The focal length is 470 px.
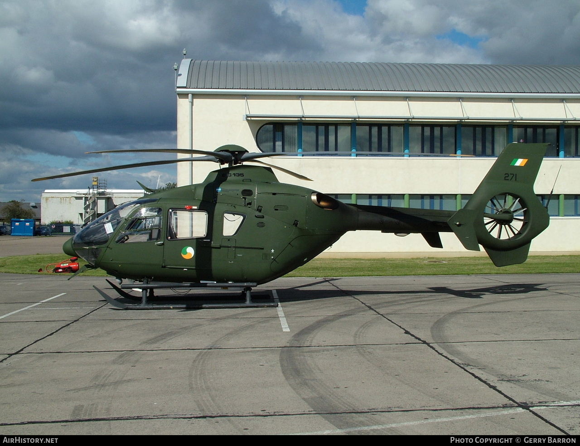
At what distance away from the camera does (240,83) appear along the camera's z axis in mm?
26859

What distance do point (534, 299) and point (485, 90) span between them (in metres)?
18.6

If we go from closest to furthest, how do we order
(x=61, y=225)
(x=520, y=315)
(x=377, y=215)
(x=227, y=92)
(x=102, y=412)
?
(x=102, y=412)
(x=520, y=315)
(x=377, y=215)
(x=227, y=92)
(x=61, y=225)

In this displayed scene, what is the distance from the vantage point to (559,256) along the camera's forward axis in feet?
85.8

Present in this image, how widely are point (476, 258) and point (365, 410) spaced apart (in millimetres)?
22492

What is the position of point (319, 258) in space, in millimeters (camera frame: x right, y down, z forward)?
(1581, 1924, 25438)

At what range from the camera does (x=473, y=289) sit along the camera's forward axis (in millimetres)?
14695

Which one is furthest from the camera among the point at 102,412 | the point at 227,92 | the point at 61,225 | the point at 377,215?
the point at 61,225

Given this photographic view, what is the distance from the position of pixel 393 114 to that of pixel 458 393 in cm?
2344

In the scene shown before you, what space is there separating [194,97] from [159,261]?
17.3 m

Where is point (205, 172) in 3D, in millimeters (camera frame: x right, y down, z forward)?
(-4687, -2817, 26219)

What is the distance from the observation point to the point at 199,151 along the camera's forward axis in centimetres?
1028

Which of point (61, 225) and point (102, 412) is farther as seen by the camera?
point (61, 225)

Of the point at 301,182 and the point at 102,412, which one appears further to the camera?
the point at 301,182

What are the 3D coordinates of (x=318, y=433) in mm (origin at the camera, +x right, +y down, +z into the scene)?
(283, 2072, 4629)

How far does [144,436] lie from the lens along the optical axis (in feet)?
15.0

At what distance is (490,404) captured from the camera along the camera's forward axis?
5.35 metres

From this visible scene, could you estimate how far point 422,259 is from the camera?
24938 millimetres

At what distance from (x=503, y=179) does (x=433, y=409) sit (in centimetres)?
963

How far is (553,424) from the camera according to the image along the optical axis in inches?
188

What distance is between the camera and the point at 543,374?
6.46 meters

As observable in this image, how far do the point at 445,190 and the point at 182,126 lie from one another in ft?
50.7
